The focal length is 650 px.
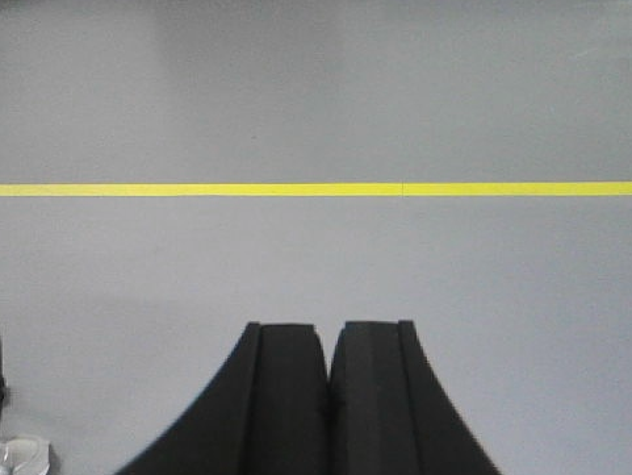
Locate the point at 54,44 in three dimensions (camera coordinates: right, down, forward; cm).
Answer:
(-108.0, -80.0, 269.1)

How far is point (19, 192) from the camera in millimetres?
1825

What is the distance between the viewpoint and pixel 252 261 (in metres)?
1.487

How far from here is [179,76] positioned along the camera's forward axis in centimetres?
231.6

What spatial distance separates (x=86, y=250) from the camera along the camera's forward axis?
1583 mm

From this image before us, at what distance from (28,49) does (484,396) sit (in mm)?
2371

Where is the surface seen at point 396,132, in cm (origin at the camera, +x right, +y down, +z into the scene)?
(23.2, -30.5, 186.7)

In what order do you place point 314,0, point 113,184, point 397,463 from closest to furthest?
point 397,463, point 113,184, point 314,0

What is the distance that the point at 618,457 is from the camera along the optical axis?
40.69 inches

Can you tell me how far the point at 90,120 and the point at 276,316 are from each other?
3.824ft

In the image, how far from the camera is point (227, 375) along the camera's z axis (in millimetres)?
115

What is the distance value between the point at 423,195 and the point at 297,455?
154.7cm

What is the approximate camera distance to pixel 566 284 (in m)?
1.325

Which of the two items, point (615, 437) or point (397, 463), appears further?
point (615, 437)

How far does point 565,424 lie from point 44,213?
1.342 m

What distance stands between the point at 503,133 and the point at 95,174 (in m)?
1.158

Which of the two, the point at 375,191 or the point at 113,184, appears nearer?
the point at 375,191

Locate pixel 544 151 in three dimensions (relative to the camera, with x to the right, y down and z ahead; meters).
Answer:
(0.605, -0.227, 1.707)

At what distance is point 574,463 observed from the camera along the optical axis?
1034 mm

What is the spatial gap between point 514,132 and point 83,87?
4.918 feet

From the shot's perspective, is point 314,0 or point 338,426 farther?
point 314,0

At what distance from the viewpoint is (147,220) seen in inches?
65.21

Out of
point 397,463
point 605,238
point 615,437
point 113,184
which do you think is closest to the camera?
point 397,463
